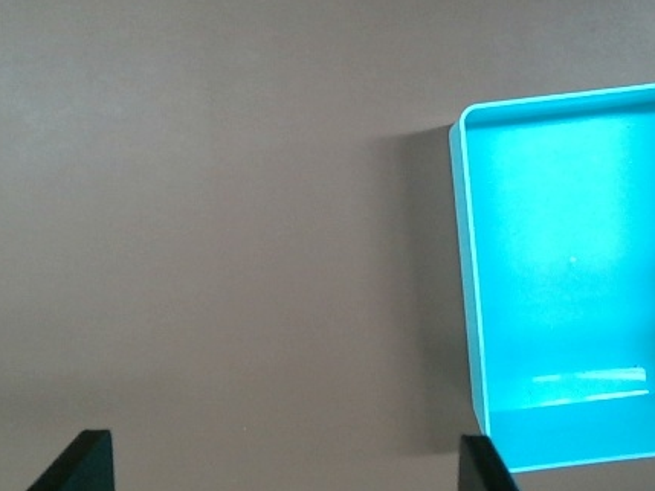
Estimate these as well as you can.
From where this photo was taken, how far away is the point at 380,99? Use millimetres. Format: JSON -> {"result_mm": 574}
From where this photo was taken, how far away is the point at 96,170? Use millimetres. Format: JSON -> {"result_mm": 590}
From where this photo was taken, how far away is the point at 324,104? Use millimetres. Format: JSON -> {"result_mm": 576}
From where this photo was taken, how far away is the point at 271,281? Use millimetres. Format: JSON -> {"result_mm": 605}
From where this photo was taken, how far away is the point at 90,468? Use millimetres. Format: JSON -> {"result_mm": 137}
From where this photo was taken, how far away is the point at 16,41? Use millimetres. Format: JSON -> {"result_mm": 571}
